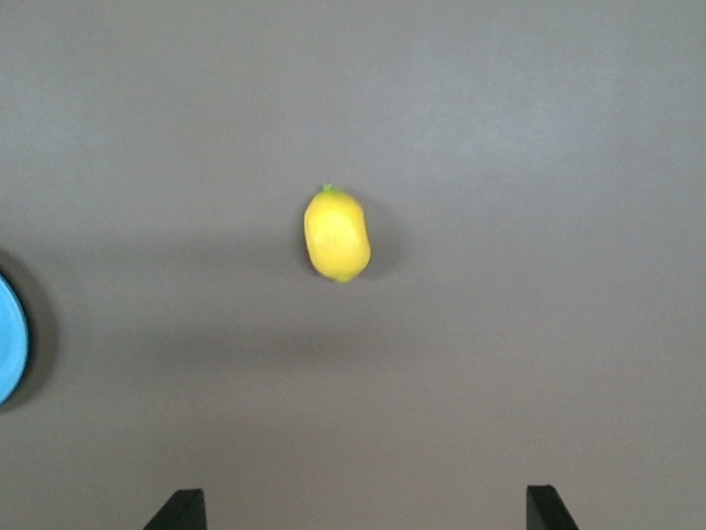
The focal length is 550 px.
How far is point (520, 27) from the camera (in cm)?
50.9
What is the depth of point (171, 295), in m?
0.563
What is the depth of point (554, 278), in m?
0.561
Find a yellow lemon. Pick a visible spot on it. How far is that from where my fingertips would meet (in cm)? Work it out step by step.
Where the fingertips would meet: at (367, 494), depth ~ 16.4 cm
Yellow lemon: at (338, 247), depth ~ 50.2 cm
Ahead = object depth - fingertip depth = 50.2 - 16.4 = 33.8 cm
Right of the fingertips ~ -4.9 cm
Down from the fingertips ~ -10.4 cm
Distance = sqrt(ahead**2 + right**2 + down**2) = sqrt(33.8**2 + (-4.9)**2 + (-10.4)**2) = 35.7 cm
